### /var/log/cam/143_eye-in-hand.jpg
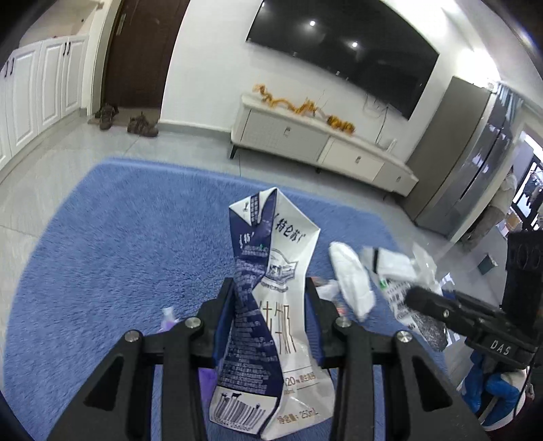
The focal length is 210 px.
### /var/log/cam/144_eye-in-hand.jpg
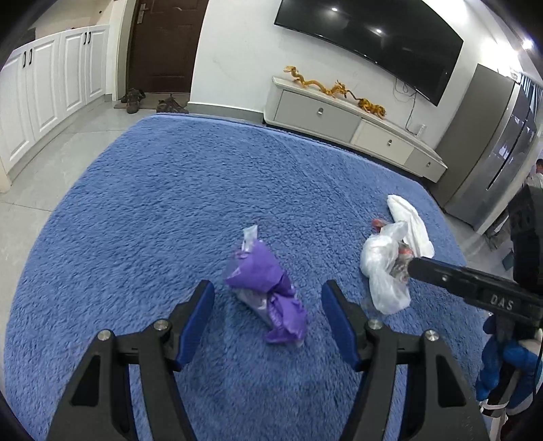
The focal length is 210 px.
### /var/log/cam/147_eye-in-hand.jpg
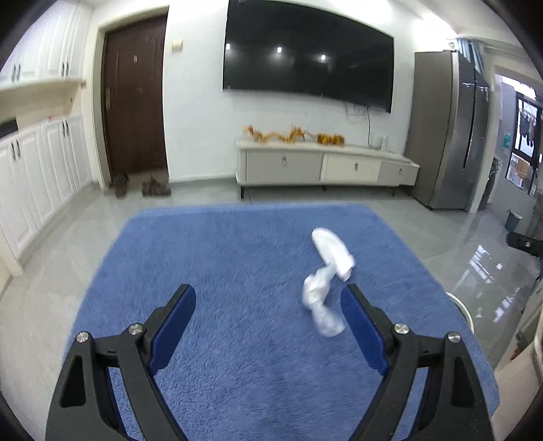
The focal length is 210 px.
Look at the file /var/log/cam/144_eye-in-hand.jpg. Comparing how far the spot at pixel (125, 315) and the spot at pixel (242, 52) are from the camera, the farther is the spot at pixel (242, 52).
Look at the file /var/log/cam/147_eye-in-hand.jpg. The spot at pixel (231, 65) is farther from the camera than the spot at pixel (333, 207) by 66 cm.
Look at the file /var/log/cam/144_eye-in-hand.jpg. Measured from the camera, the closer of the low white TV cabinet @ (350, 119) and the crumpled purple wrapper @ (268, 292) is the crumpled purple wrapper.
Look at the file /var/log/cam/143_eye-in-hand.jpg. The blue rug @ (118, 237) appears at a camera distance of 19 cm.
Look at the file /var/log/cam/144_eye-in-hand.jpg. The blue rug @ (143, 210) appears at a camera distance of 16 cm.
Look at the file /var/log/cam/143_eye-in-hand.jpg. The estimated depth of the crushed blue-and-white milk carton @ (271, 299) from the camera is 10 cm.
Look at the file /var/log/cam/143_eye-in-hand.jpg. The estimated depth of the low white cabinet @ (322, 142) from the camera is 138 cm.
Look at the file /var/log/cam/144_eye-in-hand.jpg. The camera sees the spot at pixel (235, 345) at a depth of 12 cm.
